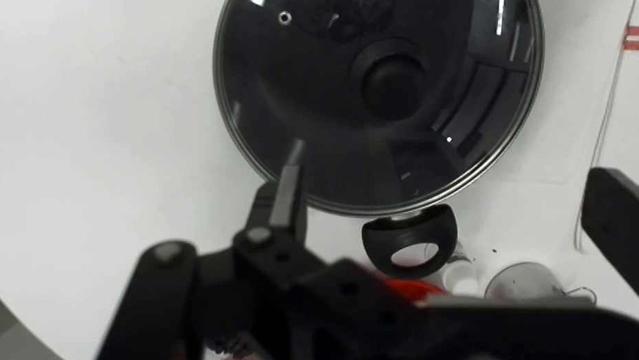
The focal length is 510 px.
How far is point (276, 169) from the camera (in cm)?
38.9
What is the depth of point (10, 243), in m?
0.515
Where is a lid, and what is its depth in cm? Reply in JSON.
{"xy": [379, 52], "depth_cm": 34.7}
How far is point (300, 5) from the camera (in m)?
0.347
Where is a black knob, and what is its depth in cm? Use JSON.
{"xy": [394, 76], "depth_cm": 33.5}
